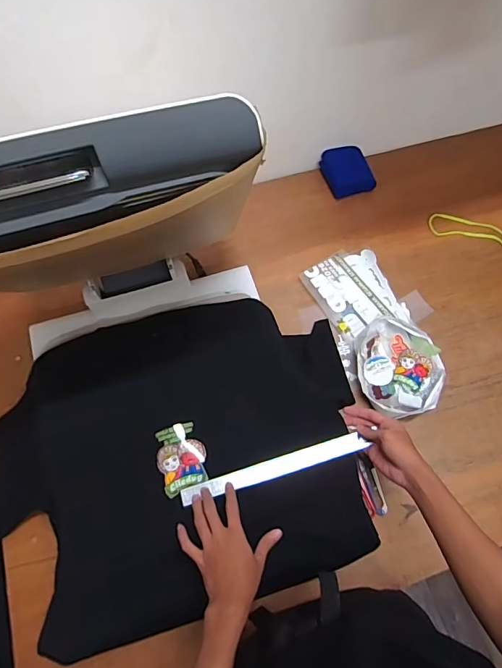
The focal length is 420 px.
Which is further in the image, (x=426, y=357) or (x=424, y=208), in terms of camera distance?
(x=424, y=208)

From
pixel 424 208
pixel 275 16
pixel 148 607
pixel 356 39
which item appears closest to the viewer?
pixel 148 607

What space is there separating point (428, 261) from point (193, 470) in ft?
2.212

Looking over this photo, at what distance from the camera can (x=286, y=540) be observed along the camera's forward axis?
28.10 inches

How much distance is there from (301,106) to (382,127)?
0.732 ft

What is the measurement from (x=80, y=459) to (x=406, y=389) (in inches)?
23.05

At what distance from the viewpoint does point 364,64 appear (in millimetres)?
860

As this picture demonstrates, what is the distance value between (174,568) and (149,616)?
7.0 cm

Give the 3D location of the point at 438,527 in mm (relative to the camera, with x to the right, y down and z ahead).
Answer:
(257, 265, 546)

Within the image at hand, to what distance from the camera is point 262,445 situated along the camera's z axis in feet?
2.330

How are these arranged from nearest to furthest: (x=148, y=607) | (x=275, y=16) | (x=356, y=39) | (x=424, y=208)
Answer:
(x=148, y=607) → (x=275, y=16) → (x=356, y=39) → (x=424, y=208)

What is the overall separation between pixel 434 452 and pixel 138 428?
560 millimetres

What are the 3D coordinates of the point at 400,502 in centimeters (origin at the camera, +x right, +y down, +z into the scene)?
(27.5, 30.8, 73.6)

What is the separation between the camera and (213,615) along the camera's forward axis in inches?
20.32

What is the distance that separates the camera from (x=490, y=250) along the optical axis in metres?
0.933

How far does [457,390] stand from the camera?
31.75 inches

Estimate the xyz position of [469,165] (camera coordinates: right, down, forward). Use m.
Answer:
(0.530, -0.407, 0.969)

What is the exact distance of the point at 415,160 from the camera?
1.009 metres

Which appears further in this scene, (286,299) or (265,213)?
(265,213)

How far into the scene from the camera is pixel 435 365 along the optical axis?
779mm

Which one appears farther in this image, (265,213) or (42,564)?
(265,213)

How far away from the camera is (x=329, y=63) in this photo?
0.828 metres

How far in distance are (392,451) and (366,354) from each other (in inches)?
9.93
